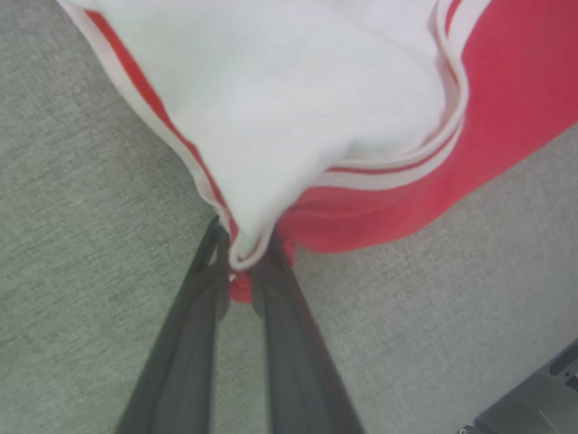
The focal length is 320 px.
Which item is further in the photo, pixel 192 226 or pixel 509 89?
pixel 509 89

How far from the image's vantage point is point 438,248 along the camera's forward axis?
139 mm

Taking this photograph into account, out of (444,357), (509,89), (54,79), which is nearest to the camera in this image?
(54,79)

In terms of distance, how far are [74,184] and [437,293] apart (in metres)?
0.149

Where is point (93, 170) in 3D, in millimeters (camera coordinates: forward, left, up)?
(96, 64, 15)

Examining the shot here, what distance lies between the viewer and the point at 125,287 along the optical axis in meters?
0.104

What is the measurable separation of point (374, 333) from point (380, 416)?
0.044 m

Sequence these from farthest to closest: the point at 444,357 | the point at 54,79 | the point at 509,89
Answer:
1. the point at 444,357
2. the point at 509,89
3. the point at 54,79

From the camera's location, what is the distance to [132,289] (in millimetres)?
104

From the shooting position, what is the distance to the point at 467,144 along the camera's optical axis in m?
0.129

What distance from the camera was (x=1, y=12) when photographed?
0.083 m

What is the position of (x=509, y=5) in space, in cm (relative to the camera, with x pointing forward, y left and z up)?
(12.3, -8.7, 8.3)

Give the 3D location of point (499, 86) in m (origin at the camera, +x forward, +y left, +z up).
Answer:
(0.128, -0.083, 0.052)

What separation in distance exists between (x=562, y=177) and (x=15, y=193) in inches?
8.82

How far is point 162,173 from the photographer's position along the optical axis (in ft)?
0.334

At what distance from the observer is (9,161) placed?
8.9 centimetres

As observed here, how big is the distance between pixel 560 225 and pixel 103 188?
0.659ft

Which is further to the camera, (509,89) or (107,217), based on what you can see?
(509,89)

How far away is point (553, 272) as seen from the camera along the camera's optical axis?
0.538 feet

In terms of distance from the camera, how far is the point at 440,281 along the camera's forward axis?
0.143m

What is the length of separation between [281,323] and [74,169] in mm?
82

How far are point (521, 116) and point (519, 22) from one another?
3.7 centimetres

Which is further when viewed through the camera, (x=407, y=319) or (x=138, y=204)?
(x=407, y=319)
